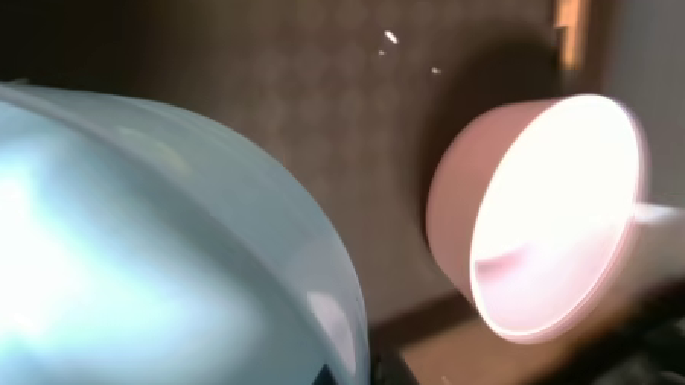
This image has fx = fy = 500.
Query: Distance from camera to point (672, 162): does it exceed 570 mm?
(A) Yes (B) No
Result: (B) No
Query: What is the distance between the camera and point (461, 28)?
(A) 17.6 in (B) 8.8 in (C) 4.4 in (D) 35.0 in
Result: (B) 8.8 in
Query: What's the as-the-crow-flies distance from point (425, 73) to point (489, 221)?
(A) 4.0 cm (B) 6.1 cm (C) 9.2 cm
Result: (C) 9.2 cm
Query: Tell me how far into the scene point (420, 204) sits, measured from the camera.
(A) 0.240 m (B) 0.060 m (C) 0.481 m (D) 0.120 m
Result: (A) 0.240 m
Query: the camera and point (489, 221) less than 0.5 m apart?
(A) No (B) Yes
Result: (B) Yes
